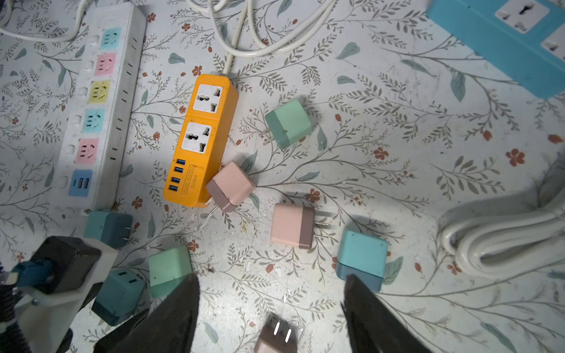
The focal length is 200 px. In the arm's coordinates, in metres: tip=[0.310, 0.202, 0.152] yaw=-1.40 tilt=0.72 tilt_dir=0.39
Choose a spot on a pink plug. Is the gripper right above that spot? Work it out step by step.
Pink plug: at (292, 225)
Going straight down, the gripper lands at: (296, 250)
Error right in the image ≈ -0.002 m
Error up in the image ≈ 0.027 m
Image right, in the arm's axes = (cos(yaw), sin(yaw)) = (cos(-1.40), sin(-1.40)) = (0.170, -0.985)
Image up, in the arm's axes = (-sin(yaw), cos(yaw)) = (0.985, 0.170)
Move = error right × image right + error up × image up = -0.002 × (0.170, -0.985) + 0.027 × (0.985, 0.170) = (0.026, 0.007) m
New position = tip + move = (0.310, 0.202) + (0.026, 0.007) = (0.336, 0.209) m
Length of the move = √(0.026² + 0.007²) = 0.027 m
Lined up (within 0.02 m)? 0.027 ≥ 0.02, so no
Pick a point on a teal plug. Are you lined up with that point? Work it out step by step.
Teal plug: at (362, 256)
Going straight down, the gripper lands at: (296, 250)
Error right in the image ≈ 0.066 m
Error up in the image ≈ 0.000 m
Image right, in the arm's axes = (cos(yaw), sin(yaw)) = (cos(-1.40), sin(-1.40)) = (0.170, -0.985)
Image up, in the arm's axes = (-sin(yaw), cos(yaw)) = (0.985, 0.170)
Move = error right × image right + error up × image up = 0.066 × (0.170, -0.985) + 0.000 × (0.985, 0.170) = (0.011, -0.065) m
New position = tip + move = (0.310, 0.202) + (0.011, -0.065) = (0.321, 0.137) m
Length of the move = √(0.011² + (-0.065)²) = 0.066 m
Lined up (within 0.02 m)? 0.066 ≥ 0.02, so no
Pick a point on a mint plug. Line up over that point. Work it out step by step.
Mint plug: at (289, 121)
Going straight down, the gripper lands at: (296, 250)
Error right in the image ≈ -0.004 m
Error up in the image ≈ 0.136 m
Image right, in the arm's axes = (cos(yaw), sin(yaw)) = (cos(-1.40), sin(-1.40)) = (0.170, -0.985)
Image up, in the arm's axes = (-sin(yaw), cos(yaw)) = (0.985, 0.170)
Move = error right × image right + error up × image up = -0.004 × (0.170, -0.985) + 0.136 × (0.985, 0.170) = (0.133, 0.027) m
New position = tip + move = (0.310, 0.202) + (0.133, 0.027) = (0.443, 0.229) m
Length of the move = √(0.133² + 0.027²) = 0.136 m
Lined up to begin with (within 0.02 m)? 0.136 ≥ 0.02, so no
